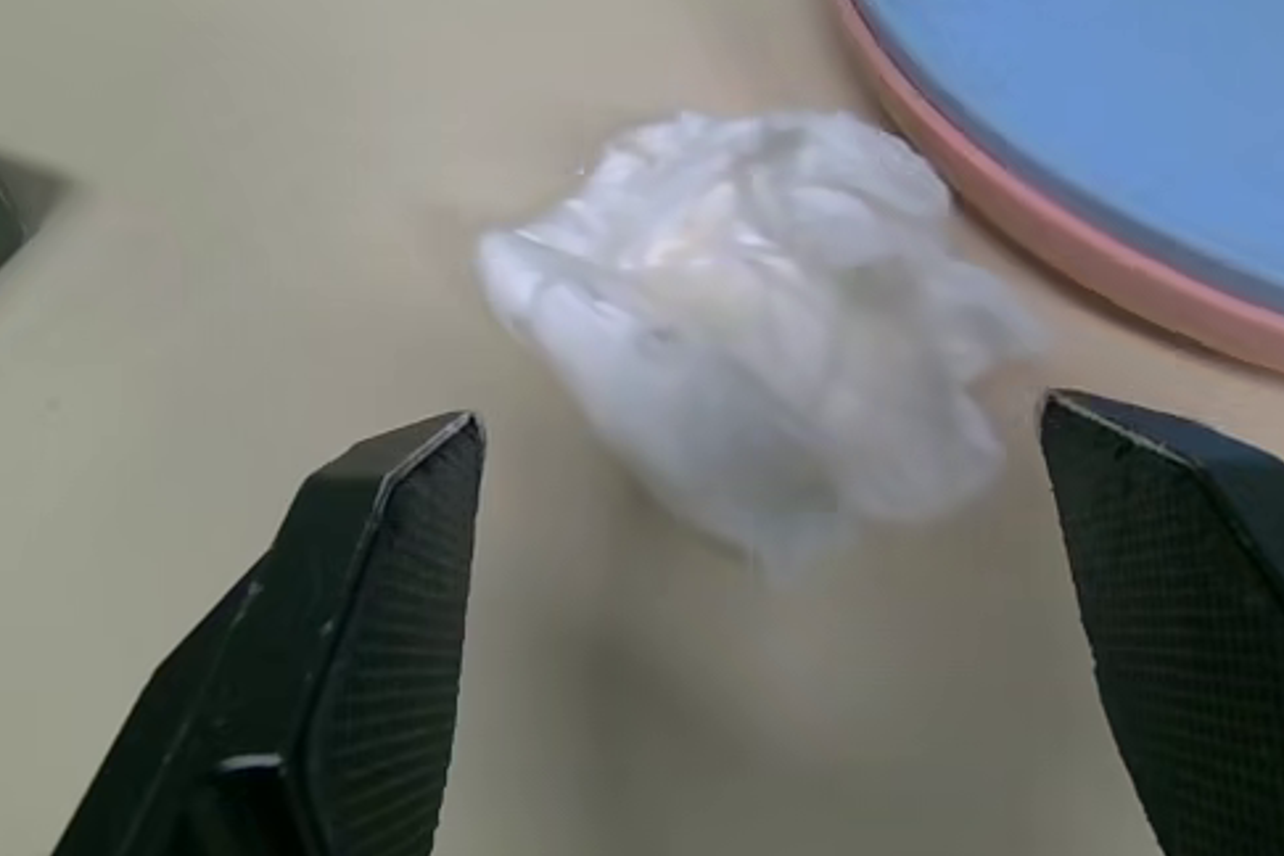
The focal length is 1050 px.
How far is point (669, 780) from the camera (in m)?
0.125
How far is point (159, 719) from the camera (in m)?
0.060
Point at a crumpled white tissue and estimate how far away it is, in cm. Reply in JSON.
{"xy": [749, 321], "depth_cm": 15.2}
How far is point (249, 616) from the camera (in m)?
0.065
